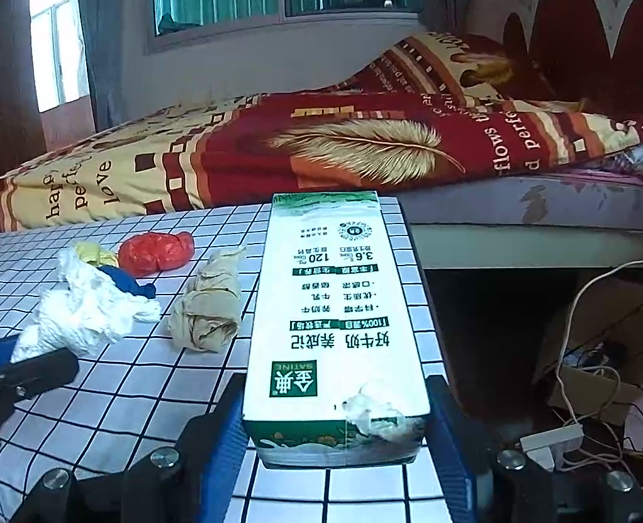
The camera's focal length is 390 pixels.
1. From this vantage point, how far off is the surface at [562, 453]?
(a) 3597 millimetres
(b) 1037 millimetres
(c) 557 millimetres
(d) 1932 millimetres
(c)
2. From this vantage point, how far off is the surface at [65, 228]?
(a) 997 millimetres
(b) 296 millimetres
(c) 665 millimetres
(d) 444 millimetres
(c)
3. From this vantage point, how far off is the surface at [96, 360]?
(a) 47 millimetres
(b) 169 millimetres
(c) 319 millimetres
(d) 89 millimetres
(c)
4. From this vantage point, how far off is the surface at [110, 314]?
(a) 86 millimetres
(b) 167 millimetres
(b)
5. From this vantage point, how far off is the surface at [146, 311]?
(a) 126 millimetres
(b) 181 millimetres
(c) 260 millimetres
(b)
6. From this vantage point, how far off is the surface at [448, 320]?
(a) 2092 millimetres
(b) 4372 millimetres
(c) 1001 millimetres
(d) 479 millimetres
(c)
